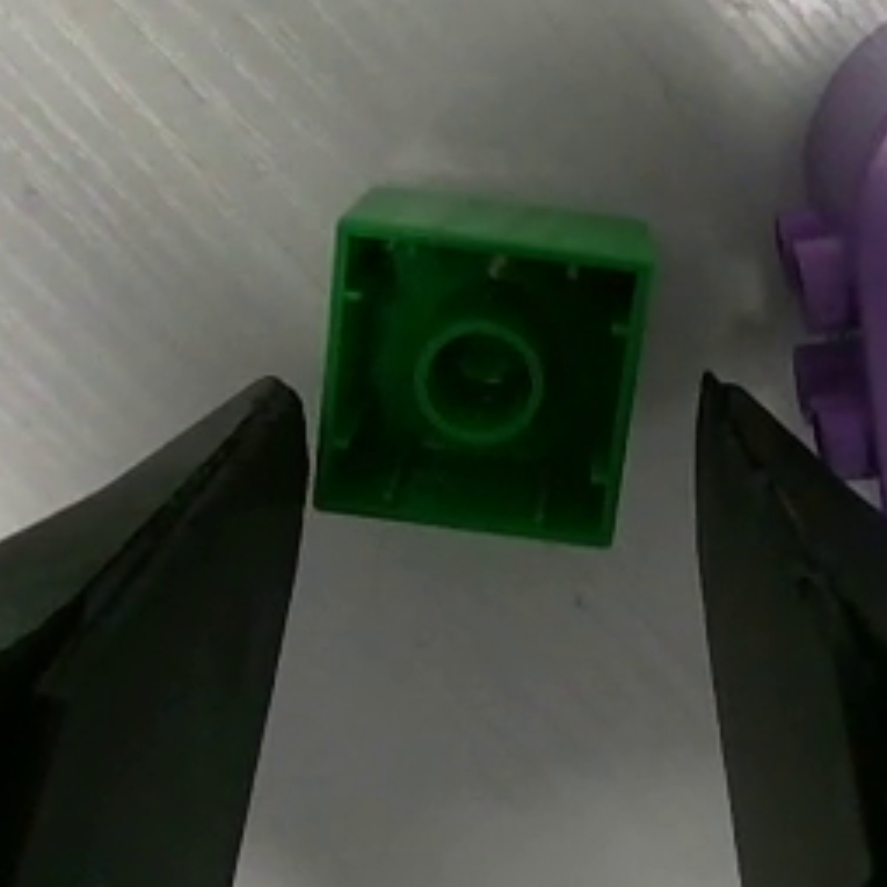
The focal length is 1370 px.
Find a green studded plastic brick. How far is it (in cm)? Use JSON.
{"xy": [488, 325], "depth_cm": 13.7}
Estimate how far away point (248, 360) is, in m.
0.163
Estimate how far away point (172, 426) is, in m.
0.166
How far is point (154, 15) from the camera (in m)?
0.154
